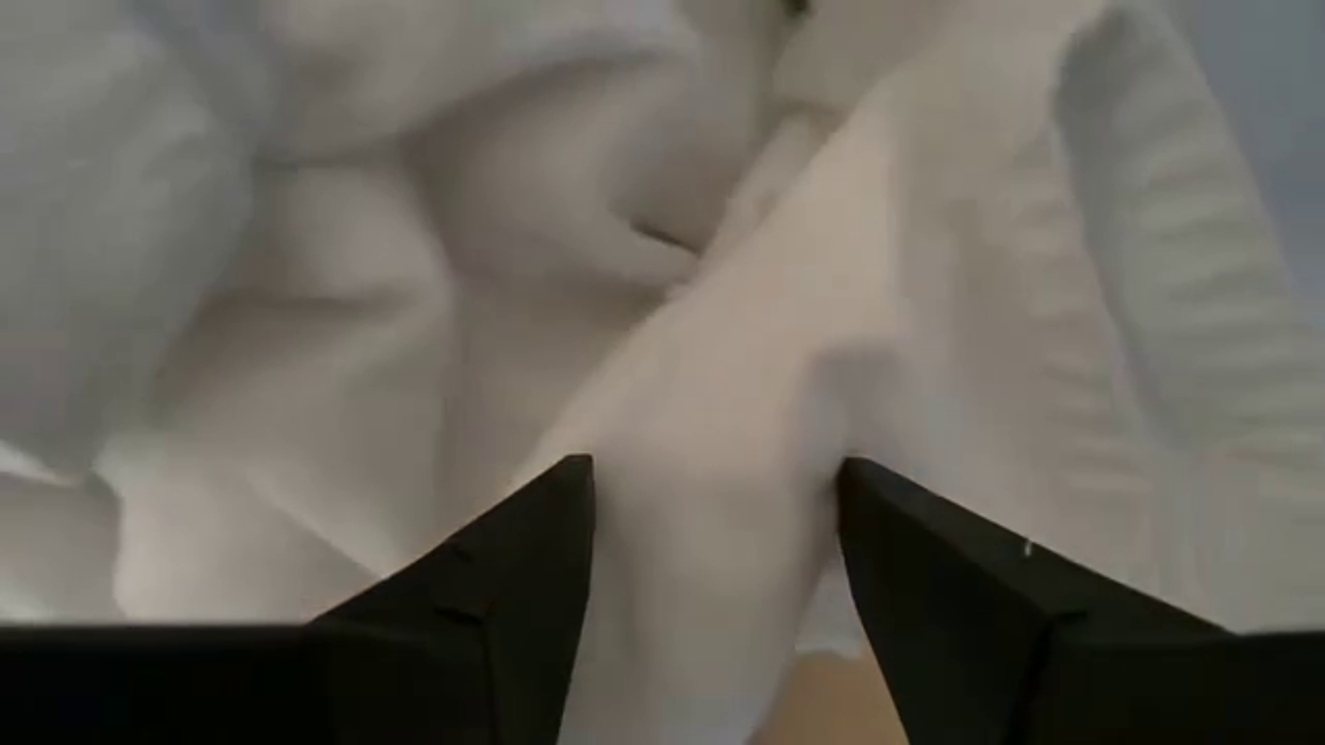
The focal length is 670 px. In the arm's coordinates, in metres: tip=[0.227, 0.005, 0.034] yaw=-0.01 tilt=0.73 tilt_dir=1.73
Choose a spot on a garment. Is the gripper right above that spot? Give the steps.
Garment: at (715, 477)
Where the gripper would land: (725, 488)
Offset right in the image: about -0.001 m
Offset up in the image: about 0.000 m
Image right, in the arm's axes = (cos(yaw), sin(yaw)) = (cos(-0.01), sin(-0.01)) = (1.000, -0.010)
Image up, in the arm's axes = (-sin(yaw), cos(yaw)) = (0.010, 1.000)
Move = offset right * image right + offset up * image up = -0.001 * (1.000, -0.010) + 0.000 * (0.010, 1.000) = (-0.001, 0.000) m
New position = tip + move = (0.227, 0.005) + (-0.001, 0.000) = (0.226, 0.005) m
Distance to move = sqrt((-0.001)^2 + 0.000^2) = 0.001 m
Lined up (within 0.02 m)? 0.001 < 0.02, so yes
